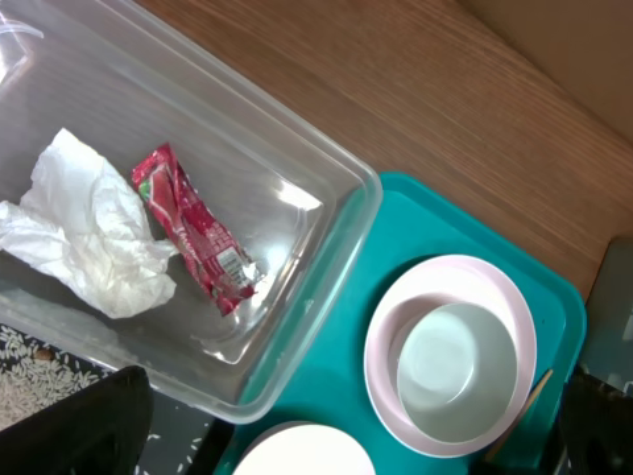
### How far left or right should I steer the arm to line up with the white napkin at (74, 231)?
0.191 m left

### Along the gripper's pointing direction, would the pink-white plate at (452, 279) lie beyond a 0.58 m advance? Yes or no?
no

### What's the camera's distance to the white napkin at (74, 231)?
0.285 m

### What side-to-side motion aligns the claw with the pink-white plate at (452, 279)?
0.090 m right

